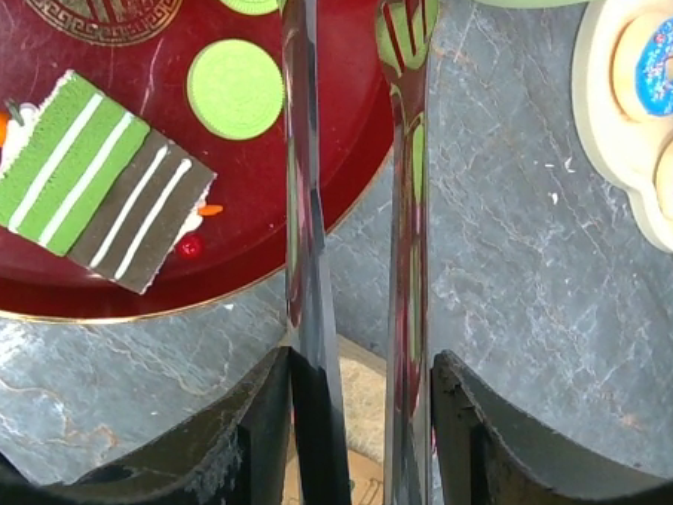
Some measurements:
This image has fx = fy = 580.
Prompt: Please report how much more distance separates the camera from point (538,170) than from point (106,277). Use centimeters.
Response: 13.6 centimetres

Prompt: Along the viewing direction, how far away is point (655,383) (centimeters)?
Response: 49.5 centimetres

Prompt: depth check: point (317,432) vs point (43,409), which is farther
Response: Point (43,409)

Prompt: In terms of distance from the camera, does point (168,413) exceed point (302,42)? True or false?
Response: True

Prompt: I'm wondering how far point (538,170) is from point (302,42). Use centimeters.
Response: 28.2 centimetres

Prompt: How far does point (168,413) sit from point (106,277) (centimeters)?
Response: 9.1 centimetres

Prompt: dist point (655,383) to point (43,409) (centimeters)?
Response: 47.8 centimetres

